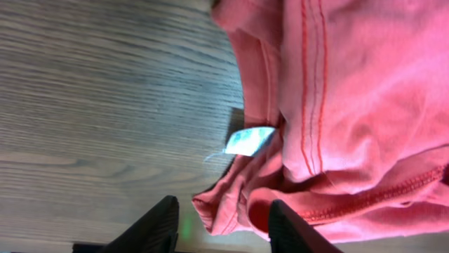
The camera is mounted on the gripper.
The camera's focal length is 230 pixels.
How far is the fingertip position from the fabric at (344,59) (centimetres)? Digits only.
8.6
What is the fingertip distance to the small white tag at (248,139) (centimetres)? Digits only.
6.8
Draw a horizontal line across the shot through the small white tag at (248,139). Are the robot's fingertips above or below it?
below
